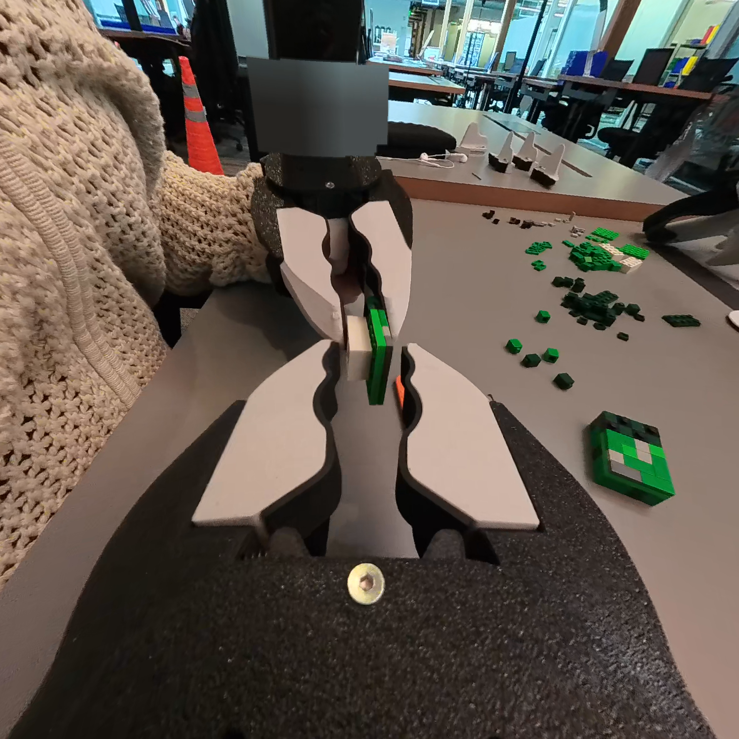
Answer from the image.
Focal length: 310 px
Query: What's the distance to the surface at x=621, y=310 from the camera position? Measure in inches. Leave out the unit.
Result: 12.6
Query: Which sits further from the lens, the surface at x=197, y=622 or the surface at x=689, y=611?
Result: surface at x=689, y=611
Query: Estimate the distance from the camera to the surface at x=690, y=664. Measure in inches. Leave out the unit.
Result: 5.2
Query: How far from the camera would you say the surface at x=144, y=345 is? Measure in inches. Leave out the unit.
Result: 8.7
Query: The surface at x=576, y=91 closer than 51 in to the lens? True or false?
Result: false
